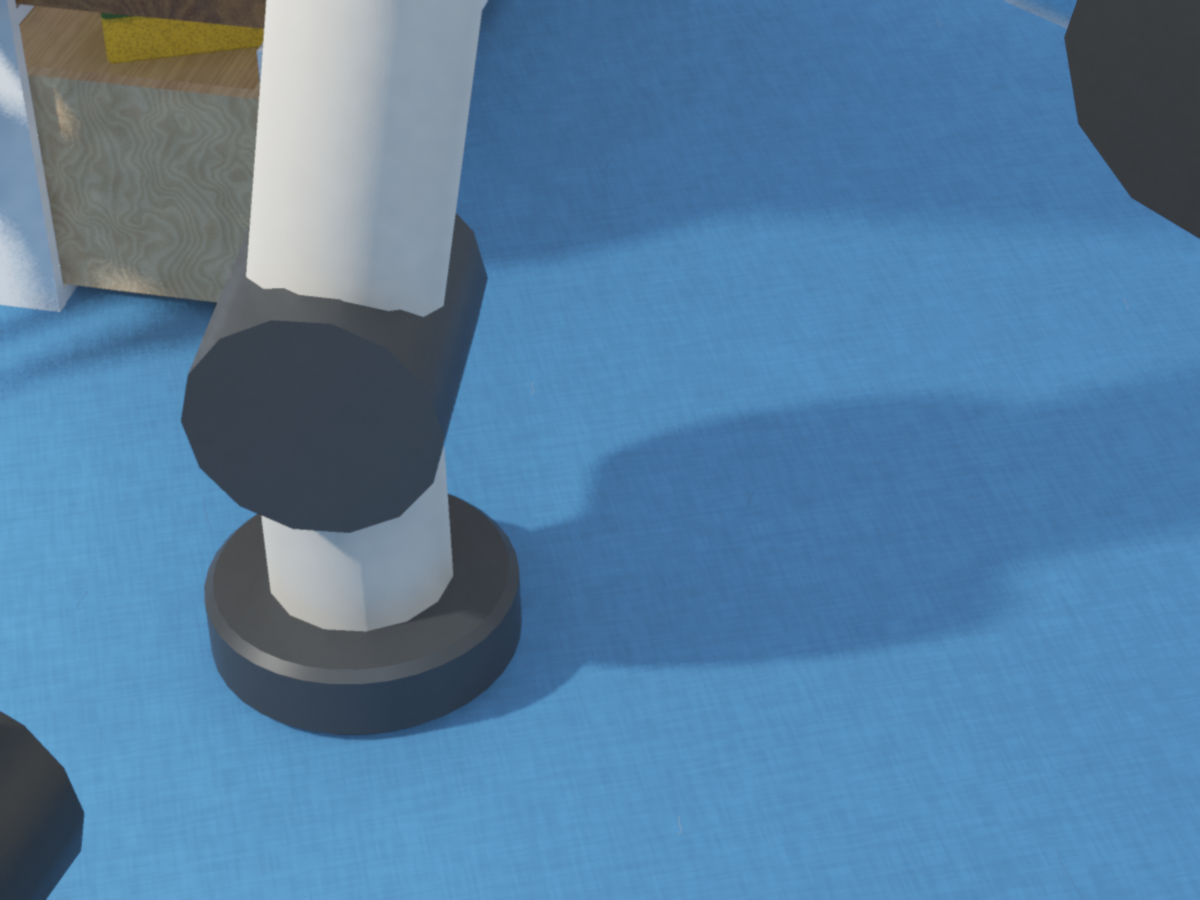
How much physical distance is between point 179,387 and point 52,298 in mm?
96

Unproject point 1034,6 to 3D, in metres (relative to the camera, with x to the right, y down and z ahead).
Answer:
(0.091, -0.093, 0.564)

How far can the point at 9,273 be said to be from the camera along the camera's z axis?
1.314m

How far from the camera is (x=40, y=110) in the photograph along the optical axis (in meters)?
1.268

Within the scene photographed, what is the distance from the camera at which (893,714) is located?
108.0 cm

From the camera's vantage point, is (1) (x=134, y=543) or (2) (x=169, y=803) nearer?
(2) (x=169, y=803)

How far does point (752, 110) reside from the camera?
1464mm

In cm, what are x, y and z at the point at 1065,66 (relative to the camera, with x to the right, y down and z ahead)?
(25.9, -21.3, 149.5)

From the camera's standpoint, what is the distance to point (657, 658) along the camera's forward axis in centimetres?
111.0

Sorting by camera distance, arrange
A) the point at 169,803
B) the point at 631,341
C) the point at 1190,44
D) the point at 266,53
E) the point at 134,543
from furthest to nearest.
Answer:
the point at 631,341 → the point at 134,543 → the point at 169,803 → the point at 266,53 → the point at 1190,44

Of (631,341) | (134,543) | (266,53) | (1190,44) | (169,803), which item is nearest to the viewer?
(1190,44)

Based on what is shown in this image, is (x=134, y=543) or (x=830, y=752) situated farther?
(x=134, y=543)

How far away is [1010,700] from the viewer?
108.5 centimetres

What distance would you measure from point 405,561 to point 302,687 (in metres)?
0.064

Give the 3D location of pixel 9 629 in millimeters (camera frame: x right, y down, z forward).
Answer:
(-249, 76, 1132)

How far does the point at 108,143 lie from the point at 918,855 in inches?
20.72

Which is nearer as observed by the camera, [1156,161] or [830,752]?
[1156,161]

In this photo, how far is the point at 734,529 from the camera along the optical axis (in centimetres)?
117.6

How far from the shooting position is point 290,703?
1068 millimetres

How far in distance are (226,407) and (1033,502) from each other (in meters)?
0.384

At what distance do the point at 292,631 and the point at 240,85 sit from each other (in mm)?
491

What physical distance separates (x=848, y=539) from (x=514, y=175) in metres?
0.343

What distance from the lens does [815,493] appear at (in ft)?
3.920
